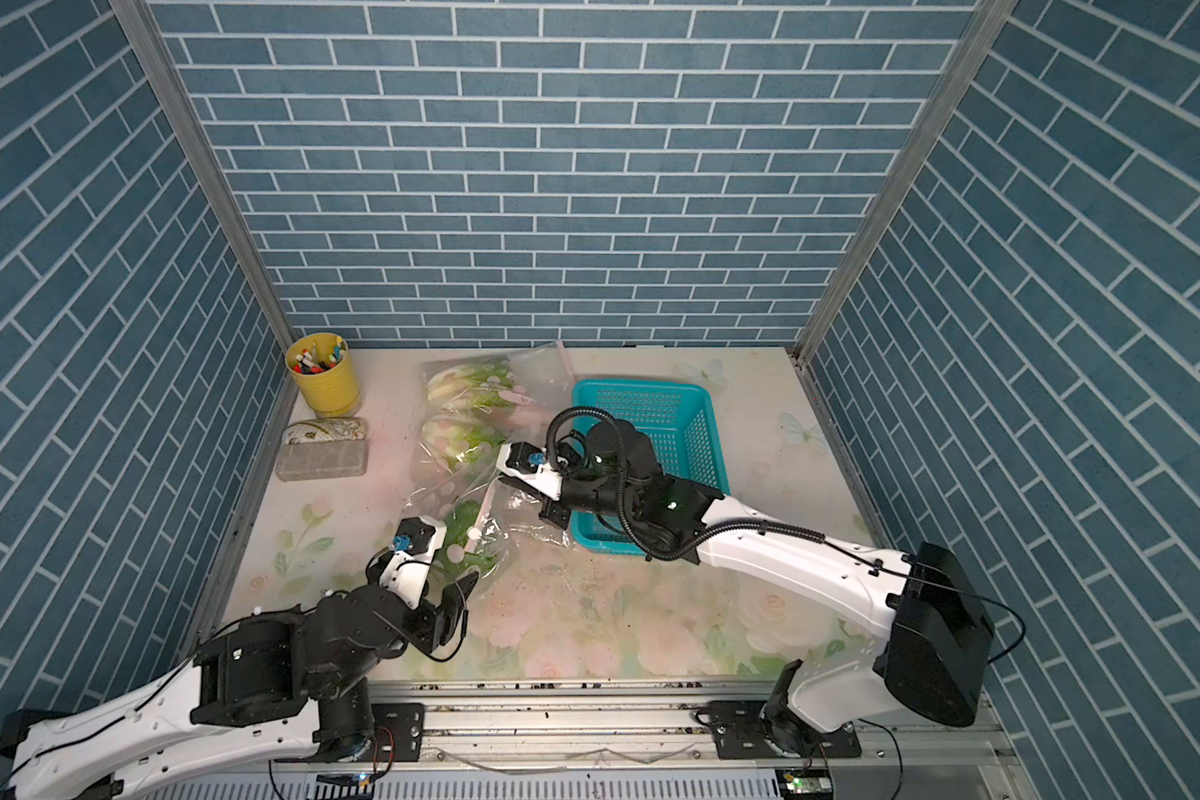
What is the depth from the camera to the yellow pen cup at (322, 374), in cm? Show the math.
Edge pixels: (312, 331), (332, 418)
Real span ≈ 17.6 cm
Span in the image = √((332 - 312)² + (418 - 331)²) = 89 px
Focal length ≈ 530 px
Distance = focal length · real span / span in the image = 530 · 17.6 / 89 = 104.8 cm
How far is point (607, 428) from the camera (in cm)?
60.7
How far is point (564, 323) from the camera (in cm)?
121.7
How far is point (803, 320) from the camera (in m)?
1.211
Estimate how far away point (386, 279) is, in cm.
112.3
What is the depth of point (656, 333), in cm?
124.0
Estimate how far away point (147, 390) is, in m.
0.786
